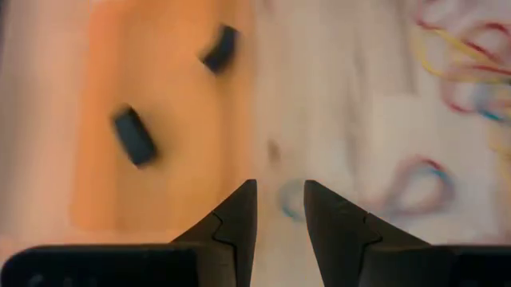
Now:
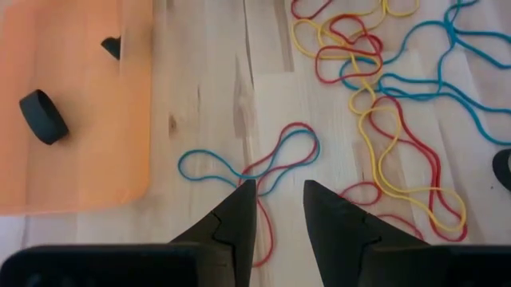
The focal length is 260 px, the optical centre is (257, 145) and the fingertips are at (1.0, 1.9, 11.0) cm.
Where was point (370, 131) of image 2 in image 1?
out of view
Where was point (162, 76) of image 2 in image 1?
[260, 91]
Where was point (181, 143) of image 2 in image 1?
[284, 173]
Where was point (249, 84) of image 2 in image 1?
[362, 106]
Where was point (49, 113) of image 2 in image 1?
[140, 133]
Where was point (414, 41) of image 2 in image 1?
out of view
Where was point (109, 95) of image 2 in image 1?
[202, 112]
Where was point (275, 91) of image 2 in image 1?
[394, 117]
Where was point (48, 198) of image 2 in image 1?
[139, 224]
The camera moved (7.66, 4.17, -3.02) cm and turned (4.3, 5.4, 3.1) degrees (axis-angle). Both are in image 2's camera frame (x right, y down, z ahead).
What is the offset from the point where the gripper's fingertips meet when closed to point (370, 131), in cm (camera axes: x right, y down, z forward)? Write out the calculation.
In image 1: out of view, so can't triangulate
Depth by eye ≈ 24.8 cm
Right of the camera = (x - centre x) × depth / focal length = (370 - 257) × 24.8 / 260 = 10.8 cm
Down from the camera = (y - centre y) × depth / focal length = (131 - 145) × 24.8 / 260 = -1.3 cm
Offset = (right, down, depth) - fingertips = (10.8, -1.3, 24.8) - (1.0, 1.9, 11.0) = (9.8, -3.2, 13.8) cm
If I closed now, would that point be between the fingertips? no
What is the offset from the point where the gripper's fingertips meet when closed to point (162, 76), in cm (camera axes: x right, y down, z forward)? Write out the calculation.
In image 1: (260, 91)
Lens distortion: small
Corrected for the turn = (260, 91) rotated by (-4.3, -5.4, -3.1) degrees = (233, 111)
Parallax in x = 233 - 162 = 71 px
Pixels from centre = 233 - 257 = -24 px
Depth = (focal length × move right - pixels from centre × move ahead) / parallax = (260 × 7.66 - (-24) × (-3.02)) / 71 = (1991.6 - 72.48) / 71 = 1919.12 / 71 = 27.0 cm
Right of the camera = (x - centre x) × depth / focal length = (162 - 257) × 27.0 / 260 = -9.9 cm
Down from the camera = (y - centre y) × depth / focal length = (76 - 145) × 27.0 / 260 = -7.2 cm
Offset = (right, down, depth) - fingertips = (-9.9, -7.2, 27.0) - (1.0, 1.9, 11.0) = (-10.9, -9.1, 16.0) cm
If I closed now, would that point be between the fingertips? no
